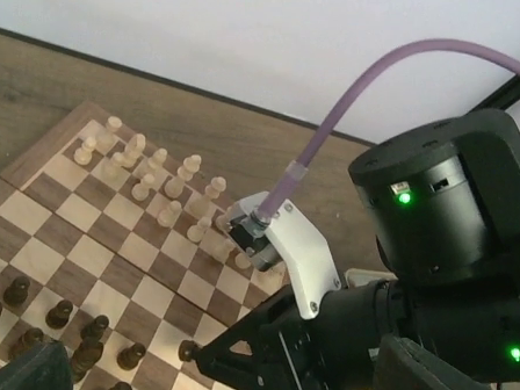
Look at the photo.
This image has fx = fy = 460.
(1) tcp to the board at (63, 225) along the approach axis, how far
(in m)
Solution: 0.259 metres
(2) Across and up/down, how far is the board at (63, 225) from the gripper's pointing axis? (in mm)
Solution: 131 millimetres left, 104 millimetres down
